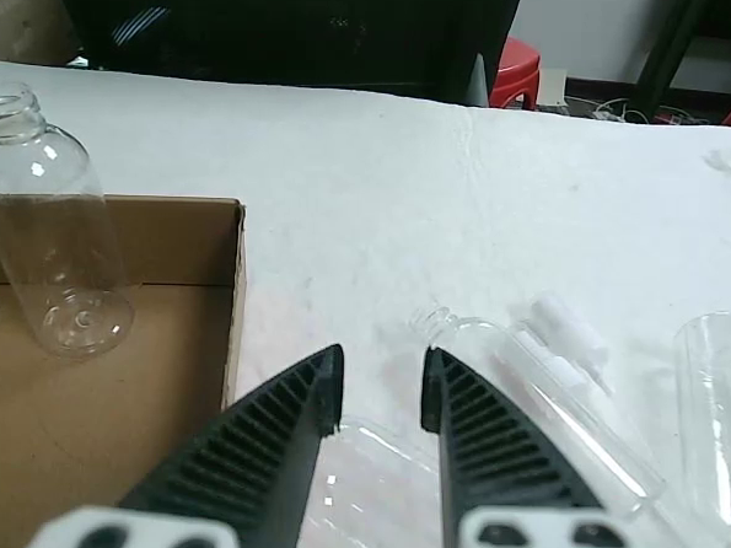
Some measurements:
depth reading for the loose bottle at [526, 387] (m):
0.252
the spot at [152, 391] depth estimate (m):
0.236
sensor-to-spot at [482, 434] distance (m):
0.106
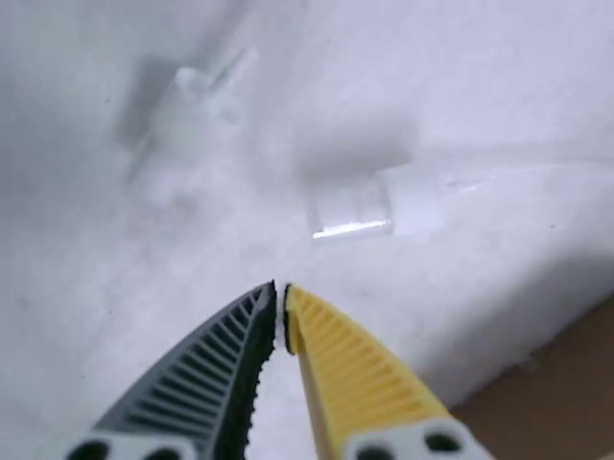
depth reading for the brown strip at [566, 382] (m):
0.178
the spot at [565, 338] depth estimate (m):
0.184
sensor-to-spot at [72, 327] distance (m):
0.181
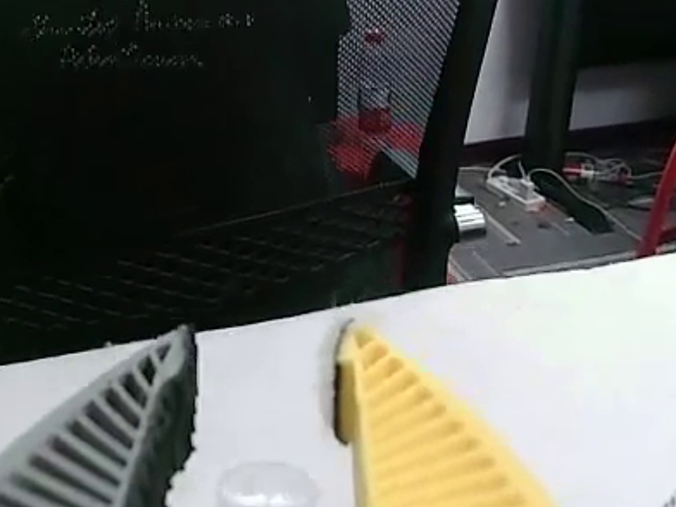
depth reading for the spot at [316, 466] (m):
0.348
the spot at [497, 209] depth estimate (m):
2.073
sensor-to-spot at [499, 221] distance (m):
2.016
